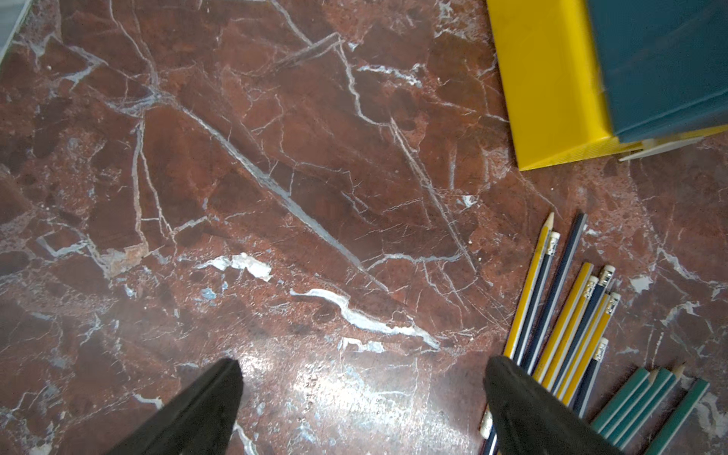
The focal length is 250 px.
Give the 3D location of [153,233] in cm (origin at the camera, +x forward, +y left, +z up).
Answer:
(19.3, 15.8, -0.5)

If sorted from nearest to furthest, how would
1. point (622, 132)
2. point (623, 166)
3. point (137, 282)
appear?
point (622, 132) < point (137, 282) < point (623, 166)

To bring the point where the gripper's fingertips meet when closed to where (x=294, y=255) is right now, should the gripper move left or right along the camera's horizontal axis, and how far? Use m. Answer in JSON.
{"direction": "left", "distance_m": 0.054}

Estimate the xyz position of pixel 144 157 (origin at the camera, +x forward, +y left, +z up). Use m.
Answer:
(0.195, 0.167, 0.050)

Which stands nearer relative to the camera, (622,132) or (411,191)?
(622,132)

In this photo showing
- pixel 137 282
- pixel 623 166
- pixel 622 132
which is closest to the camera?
pixel 622 132

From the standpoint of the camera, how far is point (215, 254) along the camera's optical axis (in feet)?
0.642

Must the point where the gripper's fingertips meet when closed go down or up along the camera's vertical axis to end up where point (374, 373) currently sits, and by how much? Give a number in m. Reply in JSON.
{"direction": "down", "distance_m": 0.058}

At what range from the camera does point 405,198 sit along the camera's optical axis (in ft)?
0.694

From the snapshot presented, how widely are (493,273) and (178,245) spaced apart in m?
0.252

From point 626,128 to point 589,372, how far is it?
18.8 centimetres

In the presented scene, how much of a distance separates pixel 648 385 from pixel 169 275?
0.401m

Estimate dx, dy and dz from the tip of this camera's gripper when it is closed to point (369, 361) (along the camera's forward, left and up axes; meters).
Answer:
(0.106, -0.006, -0.049)

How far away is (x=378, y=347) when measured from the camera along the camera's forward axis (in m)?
0.203

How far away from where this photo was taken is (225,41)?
0.205 meters

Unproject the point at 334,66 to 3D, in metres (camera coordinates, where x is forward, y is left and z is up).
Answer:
(0.212, 0.024, 0.125)

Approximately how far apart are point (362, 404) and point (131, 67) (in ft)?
0.999

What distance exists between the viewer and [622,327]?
224 mm

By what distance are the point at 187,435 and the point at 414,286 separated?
166mm

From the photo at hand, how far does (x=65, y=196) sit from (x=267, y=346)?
18.2 cm

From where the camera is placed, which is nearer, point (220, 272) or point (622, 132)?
point (622, 132)

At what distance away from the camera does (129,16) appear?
200mm

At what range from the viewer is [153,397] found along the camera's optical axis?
186 mm

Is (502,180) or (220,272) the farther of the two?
(502,180)

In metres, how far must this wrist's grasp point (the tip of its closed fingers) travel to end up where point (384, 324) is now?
0.113

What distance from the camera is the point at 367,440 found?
198 millimetres

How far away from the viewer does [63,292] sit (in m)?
0.185
